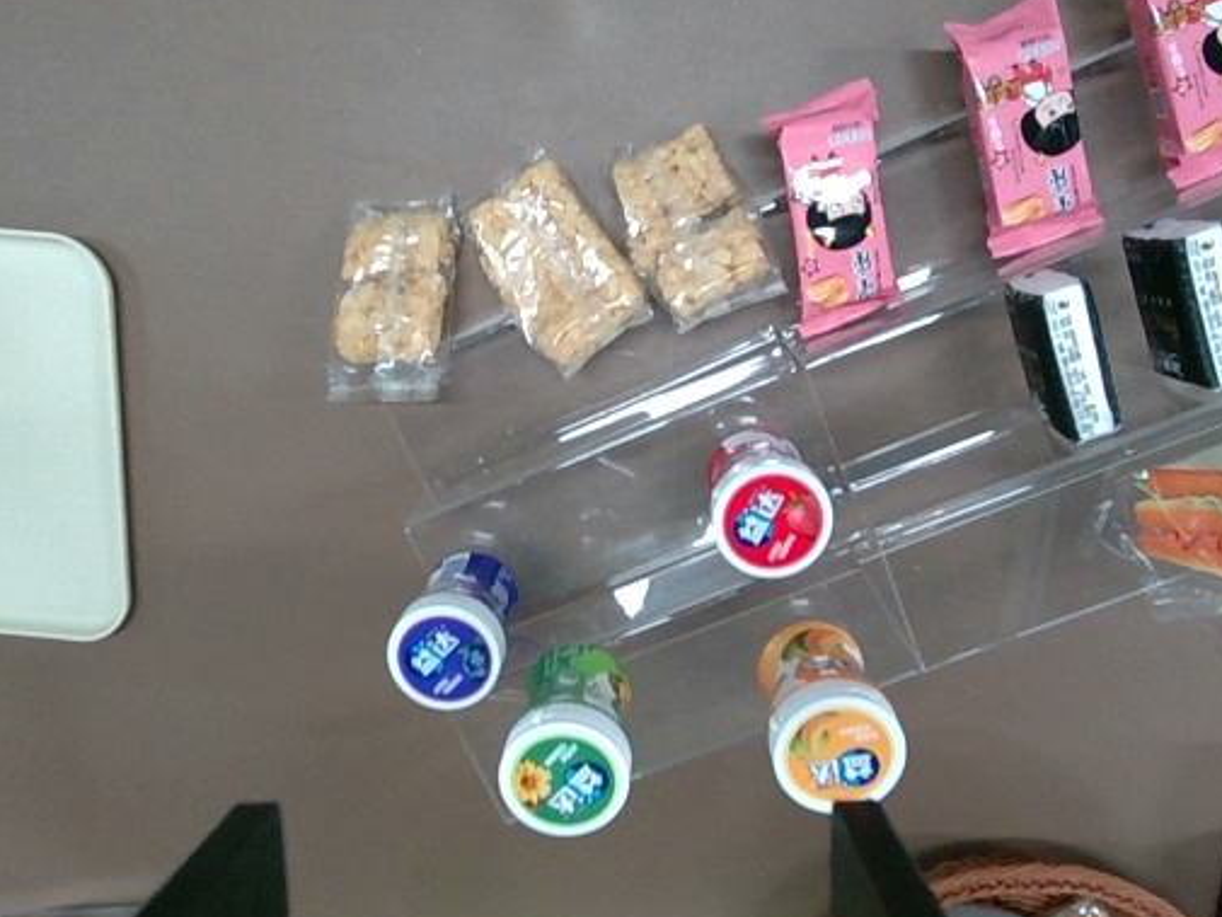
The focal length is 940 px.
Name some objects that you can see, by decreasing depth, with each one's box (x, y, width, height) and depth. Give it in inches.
1. packaged rice cracker: [327, 196, 133, 206]; 20.8 in
2. packaged rice cracker: [469, 155, 184, 222]; 20.5 in
3. packaged rice cracker: [612, 123, 174, 208]; 20.0 in
4. pink snack package: [765, 77, 135, 262]; 18.7 in
5. white round object: [387, 593, 121, 118]; 17.3 in
6. white round object: [711, 452, 124, 126]; 16.7 in
7. small round-lidded bottle: [707, 428, 125, 150]; 16.5 in
8. white round object: [498, 702, 134, 135]; 15.1 in
9. white round object: [767, 680, 140, 133]; 15.0 in
10. small round-lidded bottle: [757, 619, 150, 194]; 14.8 in

